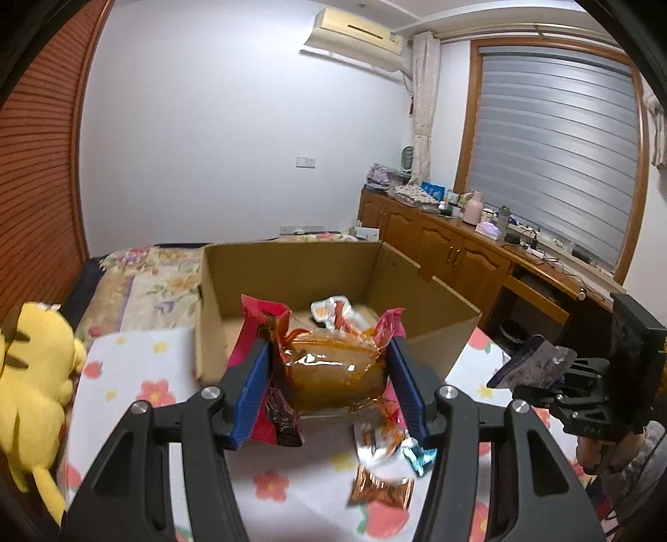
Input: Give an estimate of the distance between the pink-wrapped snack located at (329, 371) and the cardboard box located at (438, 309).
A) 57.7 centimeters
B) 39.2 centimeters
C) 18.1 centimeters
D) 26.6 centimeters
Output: D
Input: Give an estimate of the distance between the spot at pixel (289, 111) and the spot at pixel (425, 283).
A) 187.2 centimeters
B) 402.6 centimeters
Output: A
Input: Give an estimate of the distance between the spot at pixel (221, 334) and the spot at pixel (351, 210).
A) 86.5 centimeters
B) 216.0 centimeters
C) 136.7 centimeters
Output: B
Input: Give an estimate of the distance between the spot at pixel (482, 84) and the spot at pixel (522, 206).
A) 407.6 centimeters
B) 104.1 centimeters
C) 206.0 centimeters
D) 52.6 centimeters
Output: B
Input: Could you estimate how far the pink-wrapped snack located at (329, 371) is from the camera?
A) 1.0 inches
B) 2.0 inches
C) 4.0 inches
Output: C
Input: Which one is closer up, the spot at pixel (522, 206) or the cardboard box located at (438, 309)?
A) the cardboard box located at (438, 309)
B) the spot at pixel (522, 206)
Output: A
